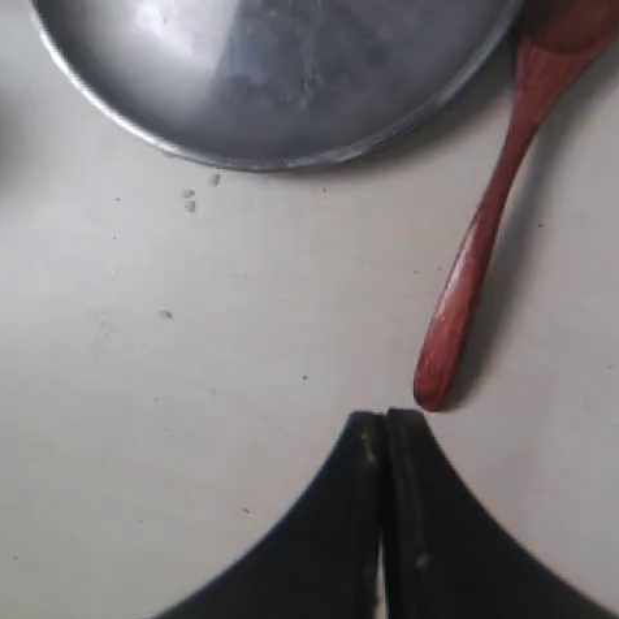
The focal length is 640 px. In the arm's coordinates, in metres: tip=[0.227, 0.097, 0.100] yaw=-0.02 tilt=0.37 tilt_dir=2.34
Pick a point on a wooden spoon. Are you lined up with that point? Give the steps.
Wooden spoon: at (565, 33)
Where the gripper would land: (463, 351)
Error right in the image ≈ 0.029 m
Error up in the image ≈ 0.107 m
Image right, in the arm's axes = (cos(yaw), sin(yaw)) = (cos(-0.02), sin(-0.02)) = (1.000, -0.020)
Image up, in the arm's axes = (-sin(yaw), cos(yaw)) = (0.020, 1.000)
Move = error right * image right + error up * image up = 0.029 * (1.000, -0.020) + 0.107 * (0.020, 1.000) = (0.031, 0.106) m
New position = tip + move = (0.227, 0.097) + (0.031, 0.106) = (0.258, 0.203) m
Distance to move = sqrt(0.031^2 + 0.106^2) = 0.110 m
Lined up (within 0.02 m)? 0.110 >= 0.02, so no
